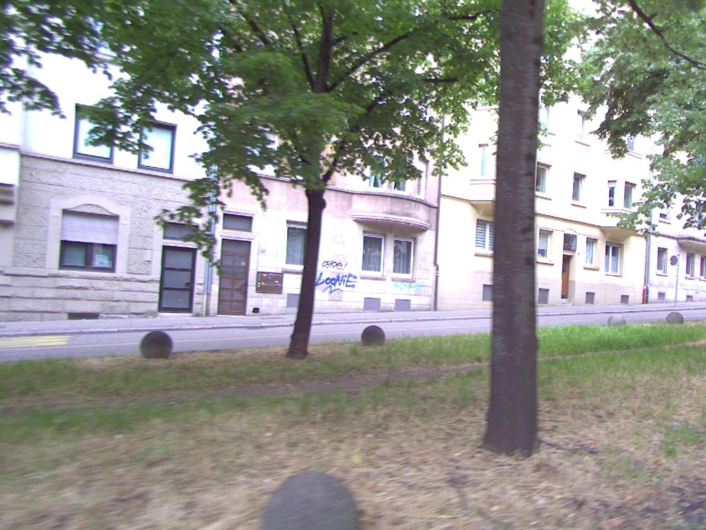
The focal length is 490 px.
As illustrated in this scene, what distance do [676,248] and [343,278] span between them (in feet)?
80.9

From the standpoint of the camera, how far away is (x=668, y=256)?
91.2 ft

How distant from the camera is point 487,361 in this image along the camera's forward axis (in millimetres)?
7824

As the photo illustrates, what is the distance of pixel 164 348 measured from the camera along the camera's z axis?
8.35 meters

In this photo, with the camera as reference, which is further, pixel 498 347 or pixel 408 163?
pixel 408 163

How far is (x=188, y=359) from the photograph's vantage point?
7.63m

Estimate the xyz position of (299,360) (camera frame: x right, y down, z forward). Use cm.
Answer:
(-78, 137, 745)

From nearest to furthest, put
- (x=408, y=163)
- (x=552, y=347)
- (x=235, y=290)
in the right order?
(x=552, y=347), (x=408, y=163), (x=235, y=290)

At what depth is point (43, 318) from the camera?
49.7 ft

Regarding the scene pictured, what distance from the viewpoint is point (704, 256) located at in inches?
1289

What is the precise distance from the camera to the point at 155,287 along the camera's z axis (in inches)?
667

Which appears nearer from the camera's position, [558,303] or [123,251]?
[123,251]

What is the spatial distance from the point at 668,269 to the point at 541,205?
41.6 ft

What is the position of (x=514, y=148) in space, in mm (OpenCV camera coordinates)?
(1056, -729, 3134)

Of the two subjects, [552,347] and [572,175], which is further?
[572,175]

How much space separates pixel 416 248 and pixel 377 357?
45.4 ft

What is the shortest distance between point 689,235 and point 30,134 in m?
34.8

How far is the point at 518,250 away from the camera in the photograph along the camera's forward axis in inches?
130

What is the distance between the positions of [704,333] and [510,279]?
10887 mm

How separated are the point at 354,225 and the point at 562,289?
13.4m

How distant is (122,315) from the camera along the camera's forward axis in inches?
641

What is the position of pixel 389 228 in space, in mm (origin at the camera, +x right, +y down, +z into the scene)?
(1561, -1455, 20699)

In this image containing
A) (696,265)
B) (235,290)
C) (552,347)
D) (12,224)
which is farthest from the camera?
(696,265)
